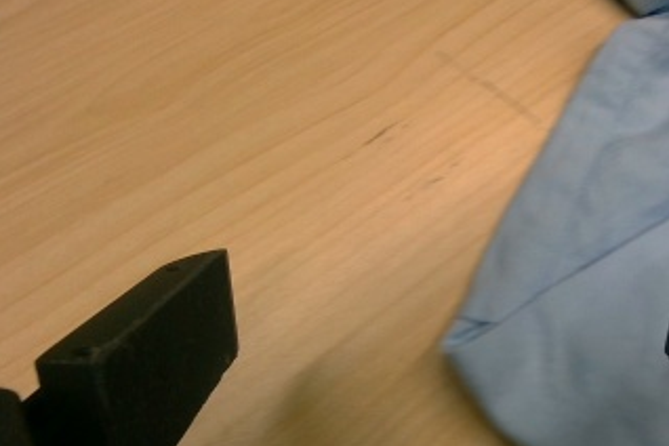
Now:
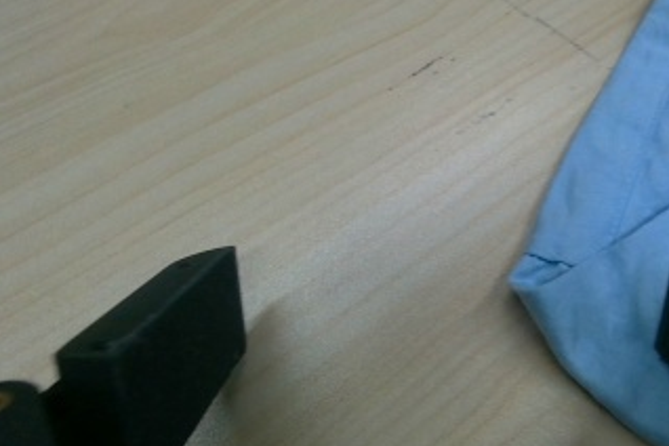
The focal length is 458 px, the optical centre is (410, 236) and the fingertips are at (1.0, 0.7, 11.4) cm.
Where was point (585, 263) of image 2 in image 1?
[510, 320]
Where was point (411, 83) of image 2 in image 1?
[365, 151]
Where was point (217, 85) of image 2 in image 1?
[189, 158]
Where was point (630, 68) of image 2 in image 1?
[566, 130]
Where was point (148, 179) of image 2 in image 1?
[125, 252]
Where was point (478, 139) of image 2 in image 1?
[424, 205]
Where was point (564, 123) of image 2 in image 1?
[503, 186]
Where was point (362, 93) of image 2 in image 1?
[321, 162]
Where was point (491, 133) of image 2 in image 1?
[436, 199]
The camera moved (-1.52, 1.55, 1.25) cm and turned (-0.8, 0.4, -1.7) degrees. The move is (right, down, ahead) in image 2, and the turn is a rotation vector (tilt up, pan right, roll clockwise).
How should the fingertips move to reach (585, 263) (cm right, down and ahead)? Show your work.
Match in image 1: (510, 320)
Lens distortion: small
Corrected for the turn = (510, 320) rotated by (0.8, -0.4, 1.7) degrees = (504, 316)
Shift in x = 504 - 585 = -81 px
Pixels from centre = 504 - 410 = 94 px
Depth = (focal length × move right - pixels from centre × move ahead) / shift = (458 × (-1.52) - 94 × 1.25) / (-81) = (-696.16 - 117.5) / (-81) = -813.66 / (-81) = 10.0 cm
Right of the camera = (x - centre x) × depth / focal length = (585 - 410) × 10.0 / 458 = 3.8 cm
Down from the camera = (y - centre y) × depth / focal length = (263 - 236) × 10.0 / 458 = 0.6 cm
From the fingertips = (right, down, depth) - fingertips = (3.8, 0.6, 10.0) - (1.0, 0.7, 11.4) = (2.8, -0.1, -1.4) cm
Between the fingers? maybe
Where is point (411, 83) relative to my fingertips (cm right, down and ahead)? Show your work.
Match in image 1: (365, 151)
Lens distortion: small
Corrected for the turn = (365, 151) rotated by (0.8, -0.4, 1.7) degrees = (364, 143)
Shift in y = 143 - 83 = 60 px
Pixels from centre = 143 - 236 = -93 px
Depth = (focal length × move down - pixels from centre × move ahead) / shift = (458 × 1.55 - (-93) × 1.25) / 60 = (709.9 - (-116.25)) / 60 = 826.15 / 60 = 13.8 cm
Right of the camera = (x - centre x) × depth / focal length = (411 - 410) × 13.8 / 458 = 0.0 cm
Down from the camera = (y - centre y) × depth / focal length = (83 - 236) × 13.8 / 458 = -4.6 cm
From the fingertips = (right, down, depth) - fingertips = (0.0, -4.6, 13.8) - (1.0, 0.7, 11.4) = (-1.0, -5.3, 2.4) cm
Between the fingers? no
